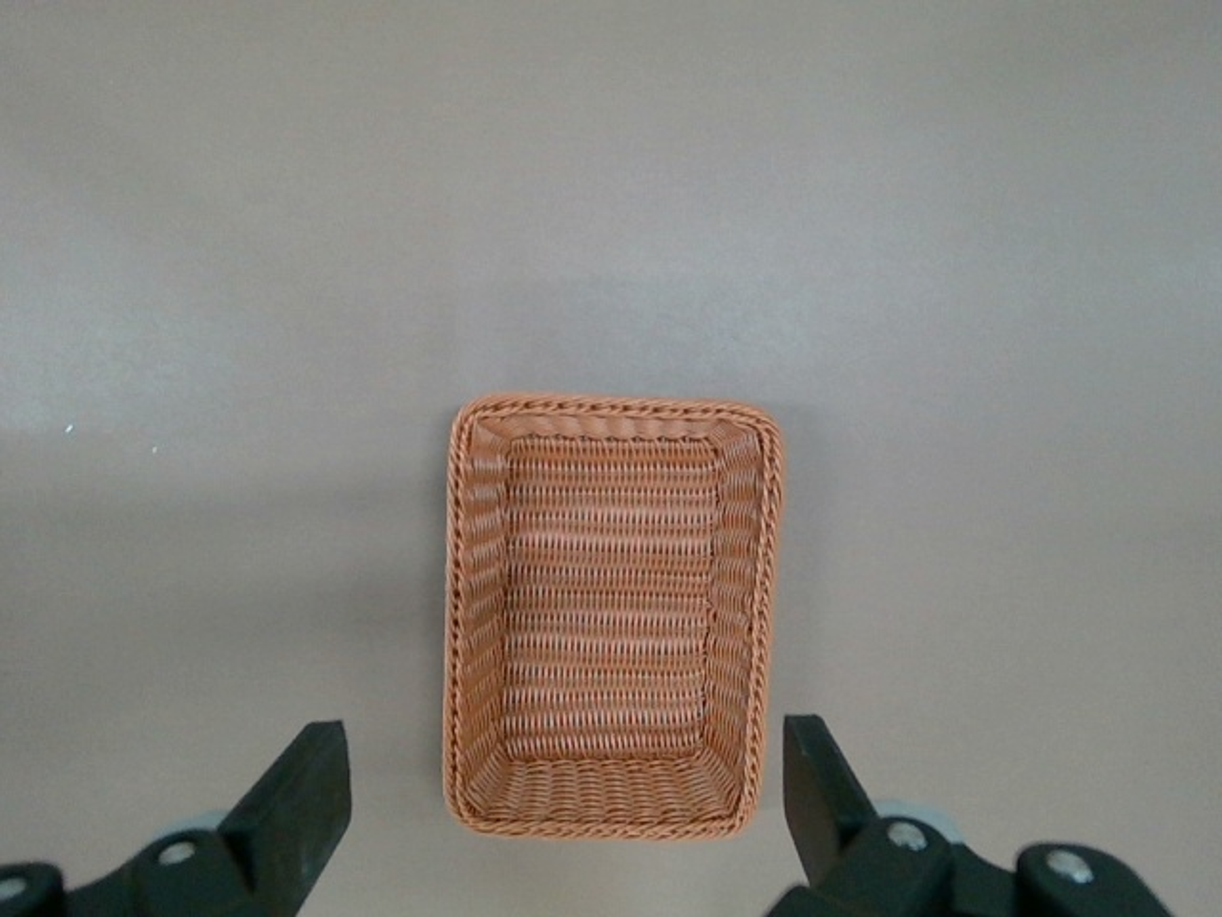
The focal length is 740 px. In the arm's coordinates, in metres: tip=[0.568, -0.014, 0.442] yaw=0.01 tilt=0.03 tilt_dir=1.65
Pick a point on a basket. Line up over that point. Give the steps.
Basket: at (613, 554)
Where the gripper would land: (598, 487)
Gap right in the image ≈ 0.011 m
Gap up in the image ≈ -0.056 m
Image right, in the arm's axes = (cos(yaw), sin(yaw)) = (cos(0.01), sin(0.01)) = (1.000, 0.010)
Image up, in the arm's axes = (-sin(yaw), cos(yaw)) = (-0.010, 1.000)
Move = gap right × image right + gap up × image up = 0.011 × (1.000, 0.010) + (-0.056) × (-0.010, 1.000) = (0.012, -0.056) m
New position = tip + move = (0.568, -0.014) + (0.012, -0.056) = (0.580, -0.070) m
Distance to move = √(0.012² + (-0.056)²) = 0.057 m
Lined up before moving (within 0.02 m)? 0.057 ≥ 0.02, so no
